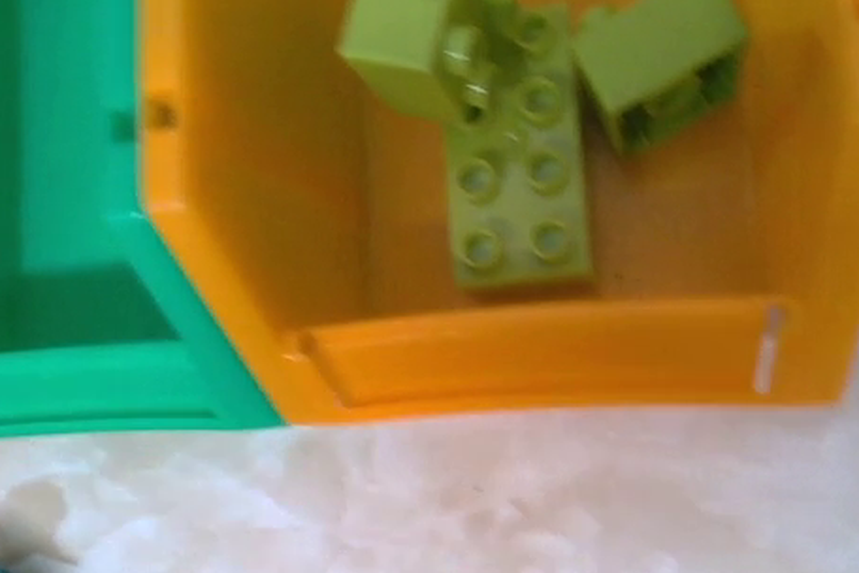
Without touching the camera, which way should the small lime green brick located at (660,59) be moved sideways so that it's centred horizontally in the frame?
Left.
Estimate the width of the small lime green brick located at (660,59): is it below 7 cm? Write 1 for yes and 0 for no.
1
